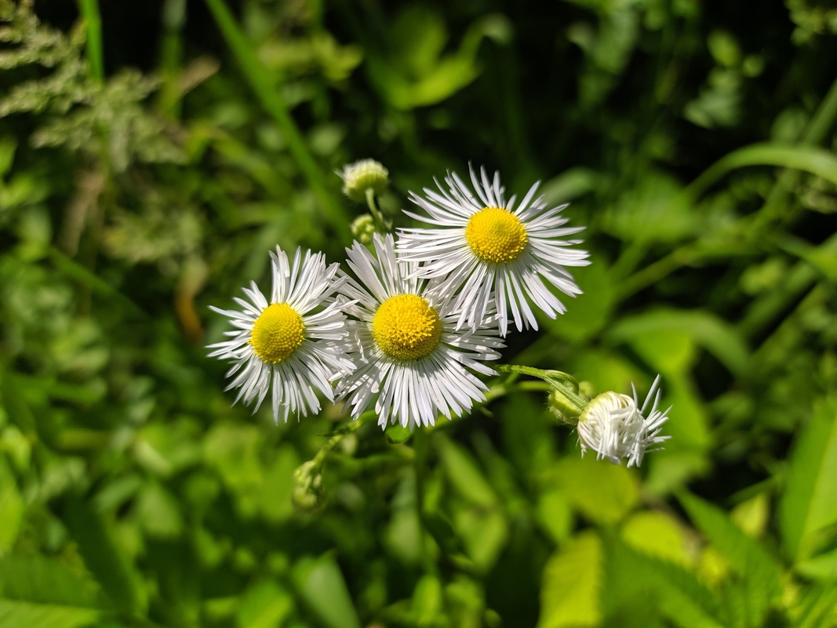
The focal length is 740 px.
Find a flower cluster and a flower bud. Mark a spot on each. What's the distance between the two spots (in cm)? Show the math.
Flower cluster: pixel (414, 311), depth: about 7.5 cm
Flower bud: pixel (621, 426), depth: about 6.7 cm
Difference in the image plane: about 2.1 cm
Depth difference = 7.5 - 6.7 = 0.8 cm
Straight-line distance = sqrt(difference in the image plane^2 + depth difference^2) = sqrt(2.1^2 + 0.8^2) = 2.2 cm
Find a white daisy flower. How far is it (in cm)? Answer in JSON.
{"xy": [409, 344], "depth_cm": 7.4}
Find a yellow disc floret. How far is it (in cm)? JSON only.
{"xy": [406, 327], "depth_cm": 7.4}
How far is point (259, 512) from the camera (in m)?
0.101
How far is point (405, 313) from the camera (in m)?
0.075
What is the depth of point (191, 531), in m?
0.101
